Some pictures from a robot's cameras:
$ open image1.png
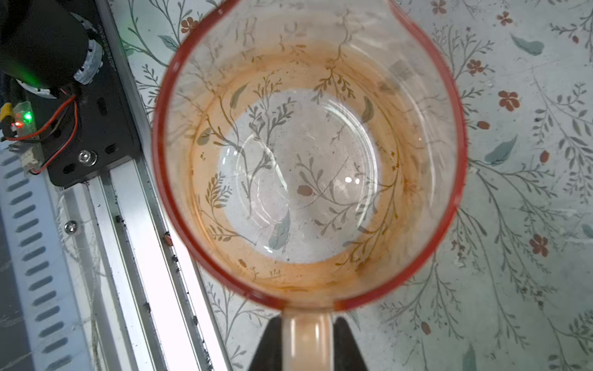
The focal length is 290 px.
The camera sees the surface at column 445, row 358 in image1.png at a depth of 20 centimeters.
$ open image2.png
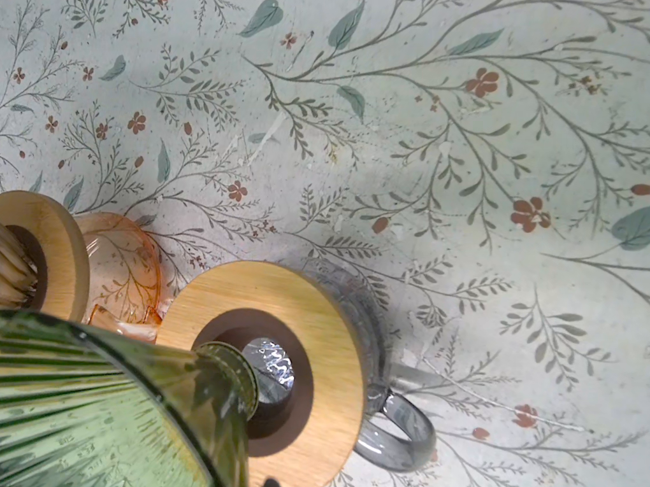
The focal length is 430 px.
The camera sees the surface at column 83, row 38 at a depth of 34 centimeters.
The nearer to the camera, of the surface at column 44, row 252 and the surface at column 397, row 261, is the surface at column 44, row 252.
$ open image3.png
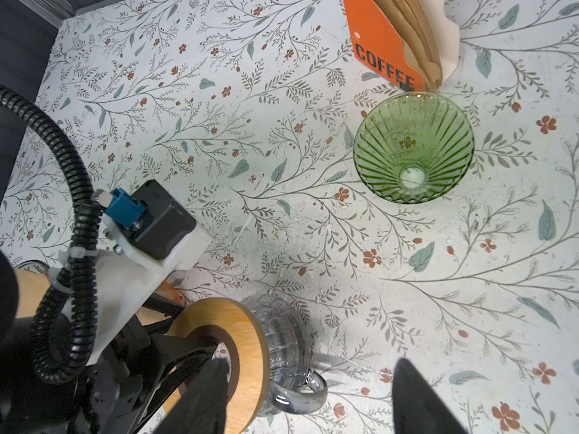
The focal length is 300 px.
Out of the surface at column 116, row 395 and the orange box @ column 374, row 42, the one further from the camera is the orange box @ column 374, row 42.
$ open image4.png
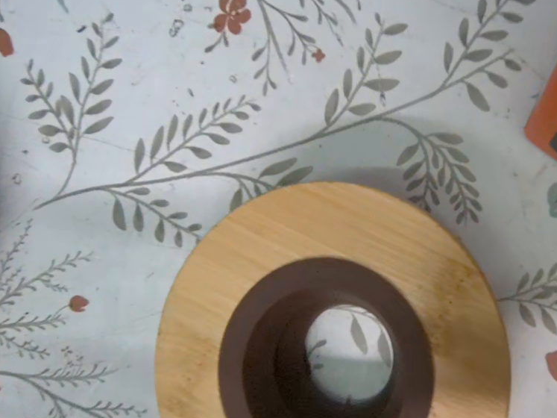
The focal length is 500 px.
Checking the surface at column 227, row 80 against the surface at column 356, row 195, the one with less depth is the surface at column 356, row 195.
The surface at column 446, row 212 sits 15 centimeters from the camera.
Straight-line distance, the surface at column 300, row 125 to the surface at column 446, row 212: 5 centimeters.
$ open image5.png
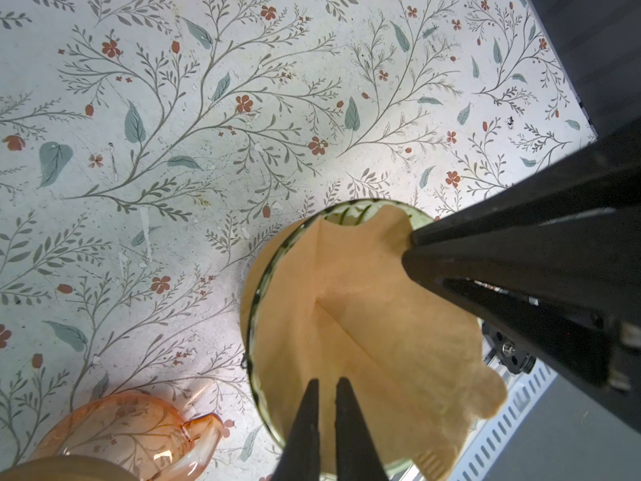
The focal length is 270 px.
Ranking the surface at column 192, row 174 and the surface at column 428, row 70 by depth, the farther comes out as the surface at column 428, row 70.
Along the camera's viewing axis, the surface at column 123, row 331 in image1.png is 22 centimeters out.
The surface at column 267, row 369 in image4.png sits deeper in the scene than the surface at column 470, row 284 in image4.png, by 3 centimeters.
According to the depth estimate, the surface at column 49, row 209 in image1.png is 24 centimeters from the camera.
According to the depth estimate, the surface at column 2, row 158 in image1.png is 25 centimeters from the camera.
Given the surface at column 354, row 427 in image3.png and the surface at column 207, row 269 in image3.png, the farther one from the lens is the surface at column 207, row 269 in image3.png.
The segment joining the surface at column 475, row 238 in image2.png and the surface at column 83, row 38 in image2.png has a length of 34 centimeters.
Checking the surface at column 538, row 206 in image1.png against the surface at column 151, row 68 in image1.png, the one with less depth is the surface at column 538, row 206 in image1.png.
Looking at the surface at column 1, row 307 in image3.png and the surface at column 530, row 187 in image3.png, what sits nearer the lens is the surface at column 1, row 307 in image3.png.
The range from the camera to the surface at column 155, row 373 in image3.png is 19 centimeters.
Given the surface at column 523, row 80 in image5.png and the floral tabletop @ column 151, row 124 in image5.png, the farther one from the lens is the surface at column 523, row 80 in image5.png.
